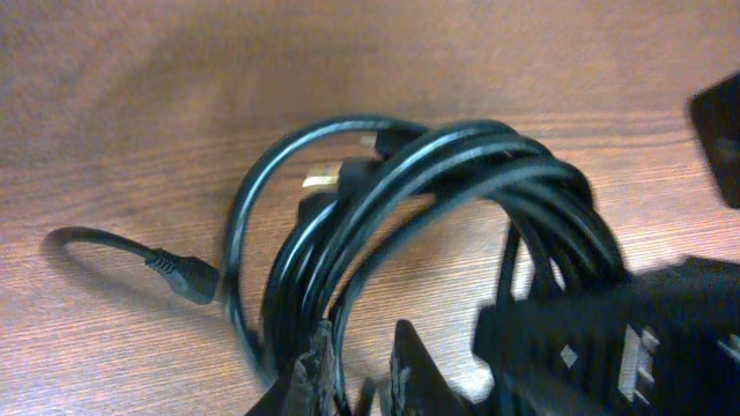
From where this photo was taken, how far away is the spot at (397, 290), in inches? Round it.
10 inches
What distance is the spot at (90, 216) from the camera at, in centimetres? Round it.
21 centimetres
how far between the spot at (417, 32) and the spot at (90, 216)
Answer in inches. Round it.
9 inches
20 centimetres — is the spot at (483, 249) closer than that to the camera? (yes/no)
no
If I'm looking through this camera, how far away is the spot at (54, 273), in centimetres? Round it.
21 centimetres
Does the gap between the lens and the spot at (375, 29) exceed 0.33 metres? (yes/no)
no
